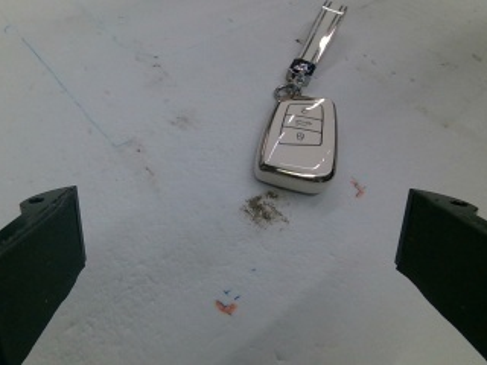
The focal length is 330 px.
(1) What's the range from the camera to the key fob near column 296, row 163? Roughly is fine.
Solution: 0.17 metres
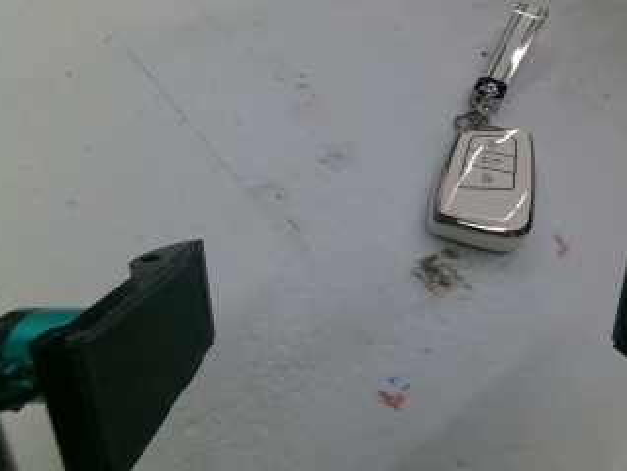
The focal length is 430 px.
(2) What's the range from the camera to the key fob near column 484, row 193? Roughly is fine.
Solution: 0.17 metres
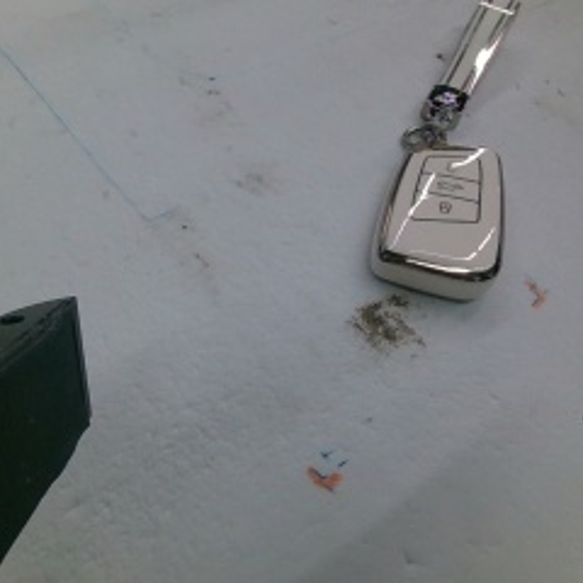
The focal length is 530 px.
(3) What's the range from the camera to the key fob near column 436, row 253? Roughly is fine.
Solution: 0.17 metres
